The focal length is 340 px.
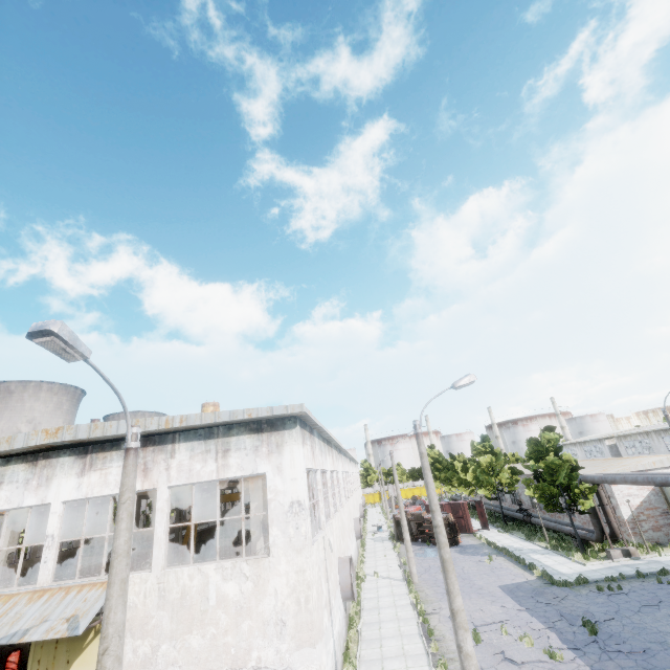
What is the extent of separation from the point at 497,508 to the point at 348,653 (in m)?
35.8

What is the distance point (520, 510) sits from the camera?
38.8 metres

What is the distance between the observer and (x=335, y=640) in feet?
44.9

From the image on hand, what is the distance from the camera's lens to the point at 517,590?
20.0m

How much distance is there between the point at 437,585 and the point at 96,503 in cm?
2545

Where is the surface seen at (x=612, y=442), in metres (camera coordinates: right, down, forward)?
(48.10, 18.57, 57.97)

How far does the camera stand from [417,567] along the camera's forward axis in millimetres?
27281

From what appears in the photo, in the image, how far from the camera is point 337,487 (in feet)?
84.0

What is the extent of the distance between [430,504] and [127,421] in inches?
355

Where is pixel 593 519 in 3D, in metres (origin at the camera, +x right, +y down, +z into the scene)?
(18.73, 13.41, 24.31)

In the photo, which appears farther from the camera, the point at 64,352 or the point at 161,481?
the point at 161,481

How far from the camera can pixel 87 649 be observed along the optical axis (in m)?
10.7

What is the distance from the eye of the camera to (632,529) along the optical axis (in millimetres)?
25453

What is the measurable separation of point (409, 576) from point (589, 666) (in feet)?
45.6

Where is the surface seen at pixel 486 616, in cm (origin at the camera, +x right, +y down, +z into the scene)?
(782, 1453, 1731)

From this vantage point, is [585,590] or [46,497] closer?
[46,497]

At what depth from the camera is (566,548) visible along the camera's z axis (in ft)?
85.9

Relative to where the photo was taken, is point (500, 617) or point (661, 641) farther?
point (500, 617)

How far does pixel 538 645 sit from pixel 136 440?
59.7 feet

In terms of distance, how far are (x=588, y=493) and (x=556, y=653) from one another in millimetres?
14553

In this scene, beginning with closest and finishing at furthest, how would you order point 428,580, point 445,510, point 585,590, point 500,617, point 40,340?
point 40,340
point 500,617
point 585,590
point 428,580
point 445,510

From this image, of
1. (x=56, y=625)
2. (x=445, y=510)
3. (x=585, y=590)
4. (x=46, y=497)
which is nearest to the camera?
(x=56, y=625)

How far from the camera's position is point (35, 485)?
42.1 ft
